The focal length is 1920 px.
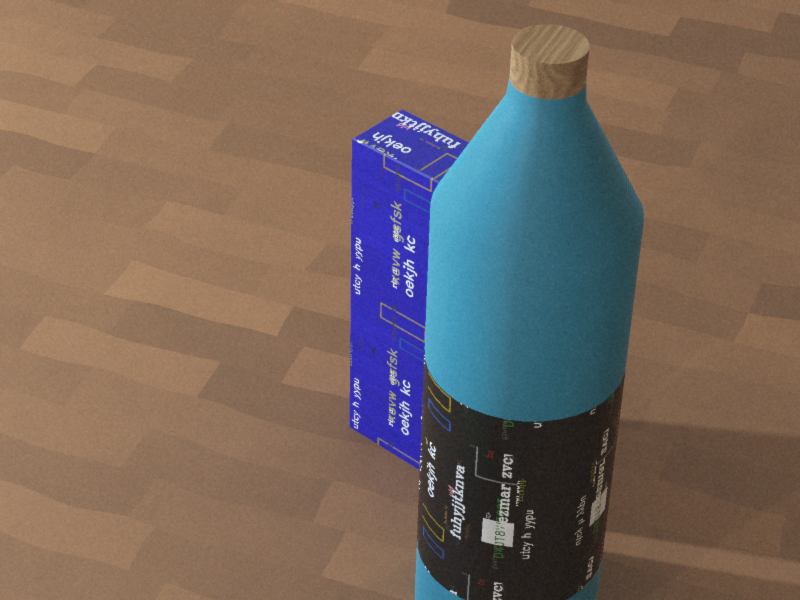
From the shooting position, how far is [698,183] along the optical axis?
1.219m

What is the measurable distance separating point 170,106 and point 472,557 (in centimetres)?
51.6

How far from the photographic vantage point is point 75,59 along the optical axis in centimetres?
132.0

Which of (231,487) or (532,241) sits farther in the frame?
(231,487)

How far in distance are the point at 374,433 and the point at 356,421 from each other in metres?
0.013

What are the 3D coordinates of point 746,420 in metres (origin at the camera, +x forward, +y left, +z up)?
(1.041, -0.188, -0.065)

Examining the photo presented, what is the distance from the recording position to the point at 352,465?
1.006 meters

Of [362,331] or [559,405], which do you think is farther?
[362,331]

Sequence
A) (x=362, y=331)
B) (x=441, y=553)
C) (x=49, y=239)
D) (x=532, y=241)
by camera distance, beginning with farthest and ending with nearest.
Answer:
1. (x=49, y=239)
2. (x=362, y=331)
3. (x=441, y=553)
4. (x=532, y=241)

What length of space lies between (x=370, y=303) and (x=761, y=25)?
1.752ft

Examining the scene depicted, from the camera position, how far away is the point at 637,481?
1.001 m

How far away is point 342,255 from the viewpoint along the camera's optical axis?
3.774 ft

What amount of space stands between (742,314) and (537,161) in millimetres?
399

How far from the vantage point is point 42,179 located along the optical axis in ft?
3.956

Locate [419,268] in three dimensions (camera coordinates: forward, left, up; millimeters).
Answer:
(926, -9, 15)

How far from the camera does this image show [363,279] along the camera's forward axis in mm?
960

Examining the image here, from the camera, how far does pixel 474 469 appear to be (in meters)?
0.828

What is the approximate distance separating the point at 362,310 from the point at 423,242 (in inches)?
2.87

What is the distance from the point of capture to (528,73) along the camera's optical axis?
0.736 m

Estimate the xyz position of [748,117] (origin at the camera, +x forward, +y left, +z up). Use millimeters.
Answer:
(1281, -233, 122)

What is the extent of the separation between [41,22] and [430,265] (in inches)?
25.44

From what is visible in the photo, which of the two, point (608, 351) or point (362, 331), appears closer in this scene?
point (608, 351)

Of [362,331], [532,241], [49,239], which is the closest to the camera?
[532,241]
